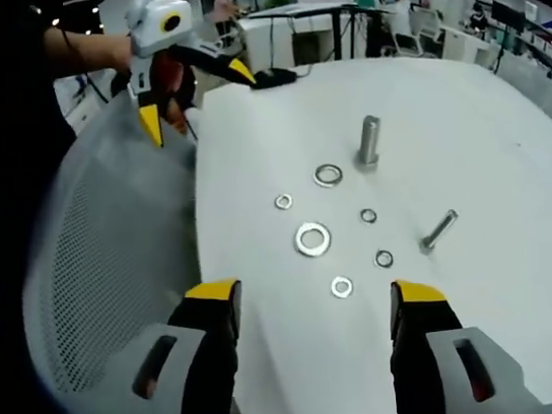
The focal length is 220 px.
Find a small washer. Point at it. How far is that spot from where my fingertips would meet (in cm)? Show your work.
Where the fingertips would meet: at (312, 289), depth ≈ 12.5 cm
Small washer: at (329, 167), depth ≈ 26.1 cm
Ahead = object depth - fingertip depth = 26.1 - 12.5 = 13.6 cm
Right of the fingertips ≈ 2.5 cm
Down from the fingertips ≈ -9.0 cm
Straight-line distance = sqrt(ahead^2 + right^2 + down^2) = sqrt(13.6^2 + 2.5^2 + (-9.0)^2) = 16.5 cm
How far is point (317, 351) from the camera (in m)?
0.14
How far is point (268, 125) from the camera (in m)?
0.34
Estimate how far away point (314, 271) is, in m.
0.18
